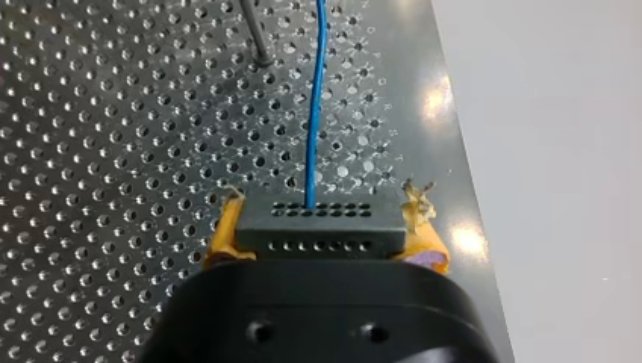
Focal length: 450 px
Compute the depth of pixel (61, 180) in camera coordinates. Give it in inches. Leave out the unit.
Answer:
13.3
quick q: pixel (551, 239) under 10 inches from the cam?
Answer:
No.
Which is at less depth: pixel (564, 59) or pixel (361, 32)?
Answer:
pixel (361, 32)
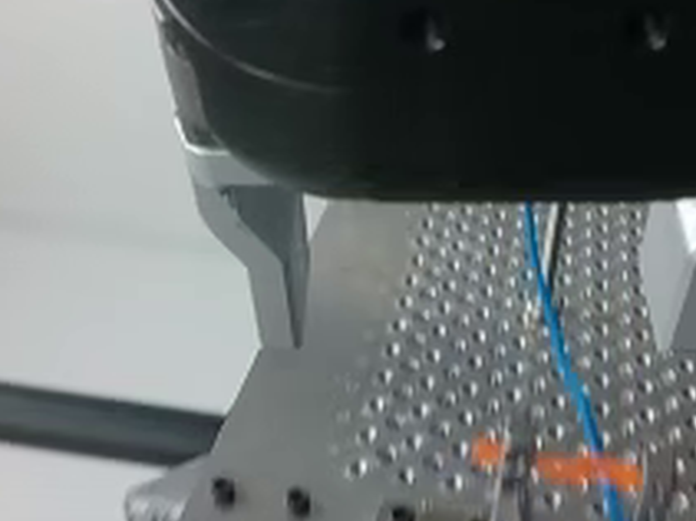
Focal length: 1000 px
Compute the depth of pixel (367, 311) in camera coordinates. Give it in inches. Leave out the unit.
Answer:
20.0
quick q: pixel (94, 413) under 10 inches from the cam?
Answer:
No.
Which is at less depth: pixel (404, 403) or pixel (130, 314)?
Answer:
pixel (404, 403)
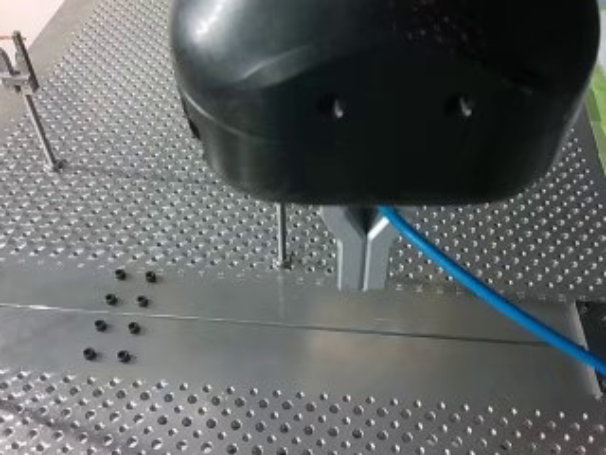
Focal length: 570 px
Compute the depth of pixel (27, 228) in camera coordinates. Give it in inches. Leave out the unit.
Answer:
24.5
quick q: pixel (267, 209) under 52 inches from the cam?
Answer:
Yes.
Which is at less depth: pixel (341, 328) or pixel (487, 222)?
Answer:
pixel (341, 328)
